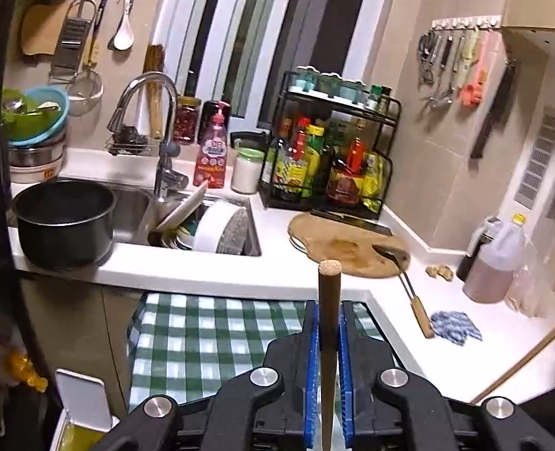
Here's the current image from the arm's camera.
What's the depth to point 181,117 (centimeters)?
About 106.4 centimetres.
Tell me how far into the scene point 380,214 sits, measured from the camera. Give it in centimeters.
About 112.6 centimetres.
Is point 90,43 out past 40 centimetres from the camera? Yes or no?
Yes.
depth from camera for point 270,283
Give it in centimeters.
About 69.5 centimetres.
How far is point 90,43 located from point 267,132 (centimeters)?
About 72.2 centimetres.
Which sits closer to the camera, point 490,234 or point 267,132, in this frame?
Point 490,234.
